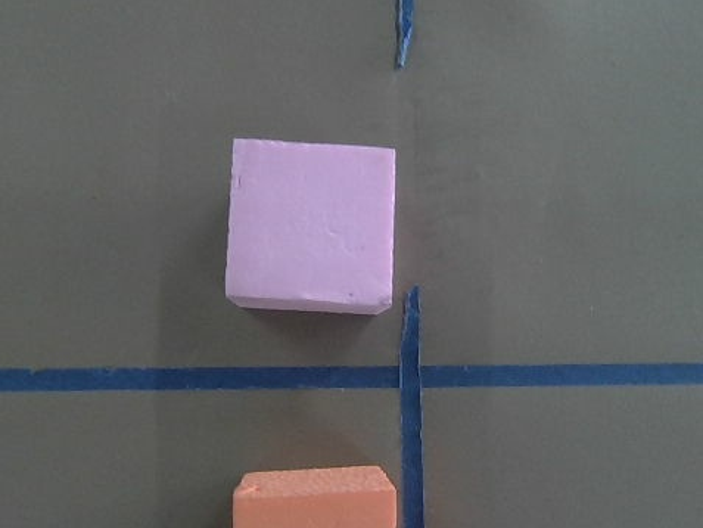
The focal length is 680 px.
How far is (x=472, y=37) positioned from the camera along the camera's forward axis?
331mm

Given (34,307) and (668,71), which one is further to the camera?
(668,71)

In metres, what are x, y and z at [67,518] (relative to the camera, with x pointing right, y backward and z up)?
(-0.121, -0.291, -0.108)

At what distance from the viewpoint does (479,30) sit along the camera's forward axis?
332mm

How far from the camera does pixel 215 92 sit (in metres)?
0.319

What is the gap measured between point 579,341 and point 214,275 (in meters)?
0.171

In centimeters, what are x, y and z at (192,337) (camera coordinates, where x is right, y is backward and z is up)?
(-7.1, -30.5, -3.2)

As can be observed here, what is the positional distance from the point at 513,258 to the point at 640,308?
6.4 centimetres

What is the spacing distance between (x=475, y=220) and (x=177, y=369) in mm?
152

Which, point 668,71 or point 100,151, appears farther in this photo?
point 668,71

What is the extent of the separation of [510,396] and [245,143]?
0.163 m

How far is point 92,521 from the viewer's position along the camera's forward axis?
29.2cm

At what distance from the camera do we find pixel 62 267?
305mm

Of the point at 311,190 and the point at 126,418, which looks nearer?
the point at 311,190

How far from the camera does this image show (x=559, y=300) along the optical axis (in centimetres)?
31.9

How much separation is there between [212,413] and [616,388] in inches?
7.23

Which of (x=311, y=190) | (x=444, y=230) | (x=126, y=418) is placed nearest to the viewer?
(x=311, y=190)

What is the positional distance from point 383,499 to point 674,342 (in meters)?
0.165

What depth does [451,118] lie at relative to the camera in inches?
12.83

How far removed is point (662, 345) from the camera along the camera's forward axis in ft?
1.047

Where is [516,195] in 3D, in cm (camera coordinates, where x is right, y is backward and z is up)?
(7.8, -32.4, 3.2)

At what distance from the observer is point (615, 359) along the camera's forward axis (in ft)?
1.039

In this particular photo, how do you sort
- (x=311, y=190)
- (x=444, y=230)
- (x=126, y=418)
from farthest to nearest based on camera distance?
1. (x=444, y=230)
2. (x=126, y=418)
3. (x=311, y=190)
